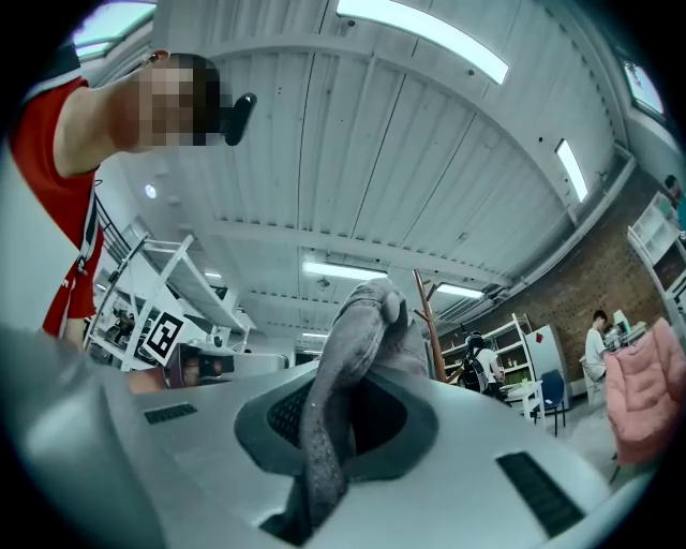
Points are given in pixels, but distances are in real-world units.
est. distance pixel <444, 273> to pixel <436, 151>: 2.08 meters.
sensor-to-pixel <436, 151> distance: 1.18 meters.
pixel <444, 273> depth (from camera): 2.64 meters.
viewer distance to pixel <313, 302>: 3.51 meters.
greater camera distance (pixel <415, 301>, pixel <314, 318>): Pixel <314, 318>.
